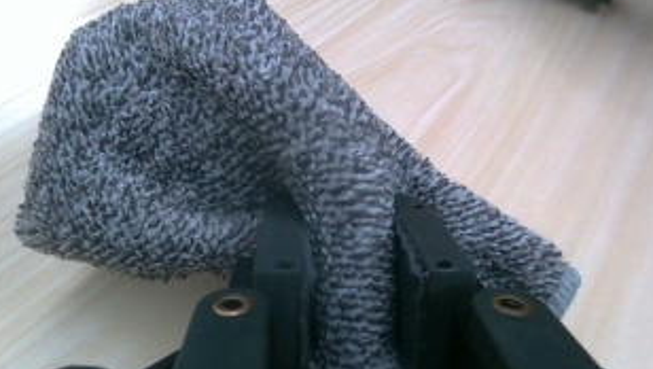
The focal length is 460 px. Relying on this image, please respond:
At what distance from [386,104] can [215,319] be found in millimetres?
166

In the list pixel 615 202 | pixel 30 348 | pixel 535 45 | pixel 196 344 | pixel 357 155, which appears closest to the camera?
pixel 196 344

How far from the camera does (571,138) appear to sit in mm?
233

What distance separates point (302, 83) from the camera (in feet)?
0.293

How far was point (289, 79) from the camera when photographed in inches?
3.49

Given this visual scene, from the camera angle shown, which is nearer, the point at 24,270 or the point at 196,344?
the point at 196,344

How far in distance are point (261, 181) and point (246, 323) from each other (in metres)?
0.038

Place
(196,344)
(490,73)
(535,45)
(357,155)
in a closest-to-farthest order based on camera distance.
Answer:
(196,344) < (357,155) < (490,73) < (535,45)

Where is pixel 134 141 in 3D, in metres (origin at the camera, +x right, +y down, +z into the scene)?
(-0.040, -0.009, 0.093)

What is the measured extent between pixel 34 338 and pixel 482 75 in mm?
227

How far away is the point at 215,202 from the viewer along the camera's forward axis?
98 millimetres

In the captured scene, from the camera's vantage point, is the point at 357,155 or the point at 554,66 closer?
the point at 357,155

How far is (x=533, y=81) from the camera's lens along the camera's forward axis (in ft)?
0.833

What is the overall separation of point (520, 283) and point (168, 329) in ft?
0.320

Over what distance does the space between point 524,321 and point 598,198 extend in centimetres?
17.5

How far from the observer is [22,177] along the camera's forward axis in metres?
0.149

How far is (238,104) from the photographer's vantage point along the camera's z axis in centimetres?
8.8

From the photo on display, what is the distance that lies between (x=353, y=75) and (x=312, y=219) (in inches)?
5.76

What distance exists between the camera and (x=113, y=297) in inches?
5.29

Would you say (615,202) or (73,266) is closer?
(73,266)

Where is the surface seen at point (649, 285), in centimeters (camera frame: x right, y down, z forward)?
(13.1, 4.1, 19.2)

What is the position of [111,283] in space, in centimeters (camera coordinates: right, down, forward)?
(-6.6, 3.0, 13.7)

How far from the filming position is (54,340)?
12.3cm
